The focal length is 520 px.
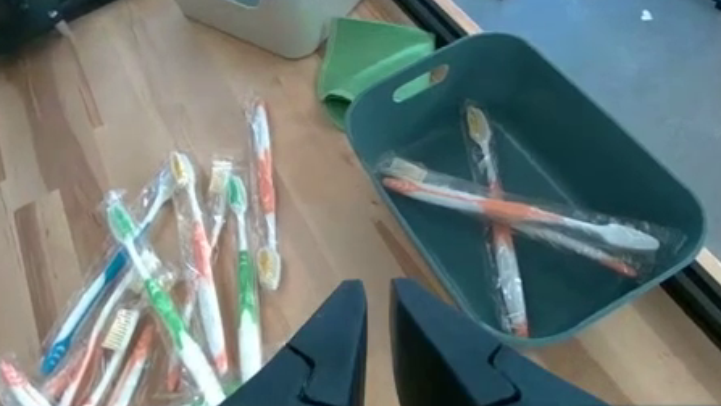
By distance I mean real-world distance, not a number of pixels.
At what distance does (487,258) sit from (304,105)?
0.695ft

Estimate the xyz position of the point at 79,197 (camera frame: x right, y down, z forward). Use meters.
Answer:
(-0.245, -0.005, 0.441)

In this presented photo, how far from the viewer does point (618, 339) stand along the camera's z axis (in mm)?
340

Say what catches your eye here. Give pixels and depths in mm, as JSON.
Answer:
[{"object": "dark green bin", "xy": [566, 129], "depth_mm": 364}]

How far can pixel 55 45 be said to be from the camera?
54.4 centimetres

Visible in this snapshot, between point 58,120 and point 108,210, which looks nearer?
point 108,210

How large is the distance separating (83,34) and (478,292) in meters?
0.491

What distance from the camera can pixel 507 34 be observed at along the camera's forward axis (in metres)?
0.370

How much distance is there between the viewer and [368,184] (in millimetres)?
418

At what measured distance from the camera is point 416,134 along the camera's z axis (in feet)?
1.351

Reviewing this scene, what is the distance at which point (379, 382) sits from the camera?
13.43 inches

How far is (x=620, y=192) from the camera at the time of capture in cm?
34.3

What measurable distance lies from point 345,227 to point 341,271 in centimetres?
3.6

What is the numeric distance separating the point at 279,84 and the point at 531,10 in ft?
4.581

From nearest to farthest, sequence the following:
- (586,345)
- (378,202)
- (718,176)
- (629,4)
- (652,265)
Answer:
(652,265), (586,345), (378,202), (718,176), (629,4)

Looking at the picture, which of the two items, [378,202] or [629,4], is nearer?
[378,202]

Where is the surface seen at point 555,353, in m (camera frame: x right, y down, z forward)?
(0.125, 0.097, 0.339)

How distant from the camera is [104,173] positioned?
45.2 cm
